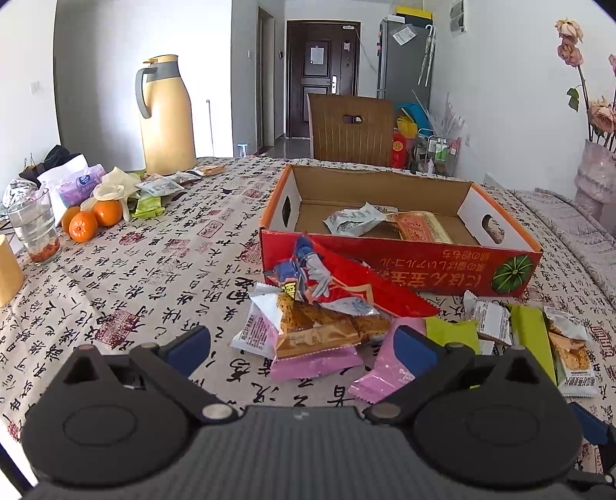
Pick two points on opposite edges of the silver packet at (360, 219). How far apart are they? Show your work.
Physical span ≈ 8.0 cm
Opposite edges: (329, 229), (383, 213)
Span in pixels = √((383 − 329)² + (229 − 213)²) = 56 px
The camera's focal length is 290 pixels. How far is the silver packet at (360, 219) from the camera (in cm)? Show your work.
Distance from the camera = focal length × physical span / span in pixels = 290 × 8.0 / 56 = 41.4 cm
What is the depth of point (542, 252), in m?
0.246
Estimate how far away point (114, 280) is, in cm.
29.9
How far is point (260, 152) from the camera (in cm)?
350.8
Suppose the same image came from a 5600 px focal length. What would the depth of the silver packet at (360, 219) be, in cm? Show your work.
Distance from the camera = focal length × physical span / span in pixels = 5600 × 8.0 / 56 = 800.0 cm
